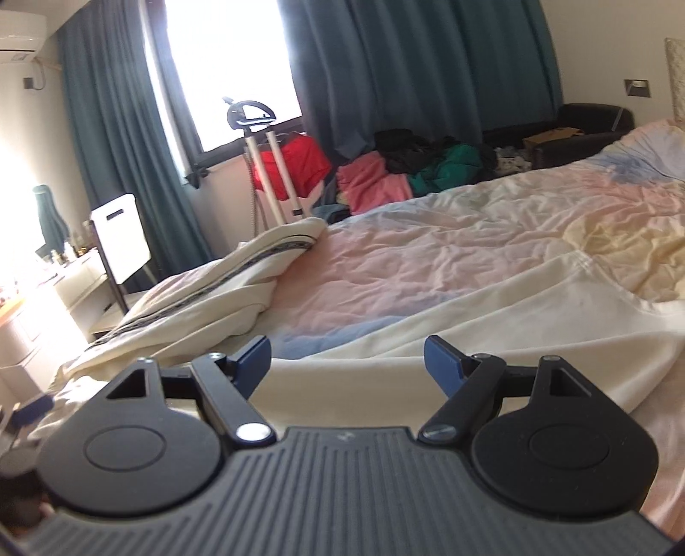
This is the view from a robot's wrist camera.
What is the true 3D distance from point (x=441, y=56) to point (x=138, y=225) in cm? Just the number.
180

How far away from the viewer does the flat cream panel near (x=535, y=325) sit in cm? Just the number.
30

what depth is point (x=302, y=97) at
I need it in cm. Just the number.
145

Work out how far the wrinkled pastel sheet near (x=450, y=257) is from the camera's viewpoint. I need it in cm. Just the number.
48

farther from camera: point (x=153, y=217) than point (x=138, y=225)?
yes

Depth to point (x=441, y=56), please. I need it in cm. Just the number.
140

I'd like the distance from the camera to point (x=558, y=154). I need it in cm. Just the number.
96

